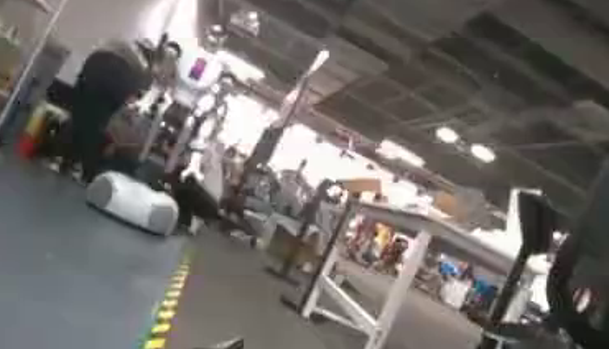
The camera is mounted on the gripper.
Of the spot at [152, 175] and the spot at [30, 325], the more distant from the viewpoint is the spot at [152, 175].
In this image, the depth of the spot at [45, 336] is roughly 1.5 m.
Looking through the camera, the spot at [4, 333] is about 1.4 m away.
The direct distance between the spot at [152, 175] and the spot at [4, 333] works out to 3.2 m.
